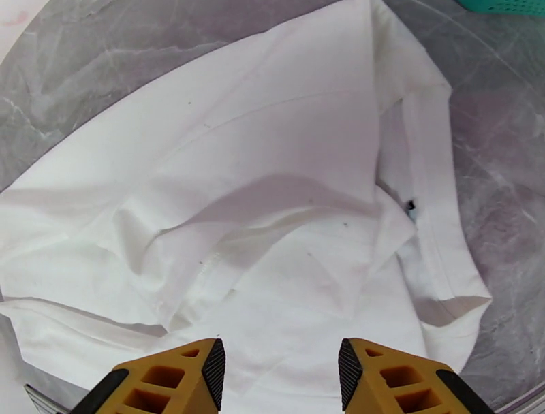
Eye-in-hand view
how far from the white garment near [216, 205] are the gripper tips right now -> 4.9 inches
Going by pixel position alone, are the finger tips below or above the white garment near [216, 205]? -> below
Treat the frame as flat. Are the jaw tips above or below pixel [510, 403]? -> above
